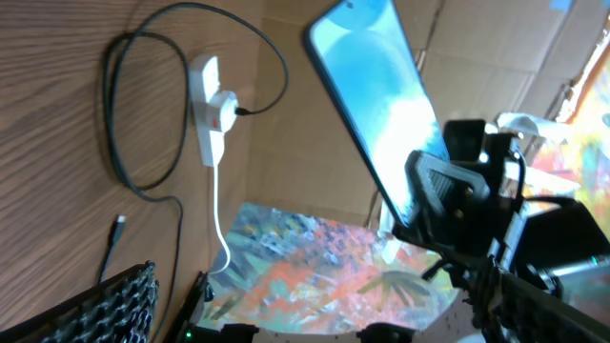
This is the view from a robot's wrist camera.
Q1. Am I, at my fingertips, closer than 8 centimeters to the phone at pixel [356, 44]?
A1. No.

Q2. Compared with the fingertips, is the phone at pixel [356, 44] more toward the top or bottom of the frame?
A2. Top.

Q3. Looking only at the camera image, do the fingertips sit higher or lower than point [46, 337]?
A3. Higher.

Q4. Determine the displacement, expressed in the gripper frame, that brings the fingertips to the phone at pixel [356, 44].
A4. Right by 3.0 centimeters / up by 6.0 centimeters / forward by 12.2 centimeters.

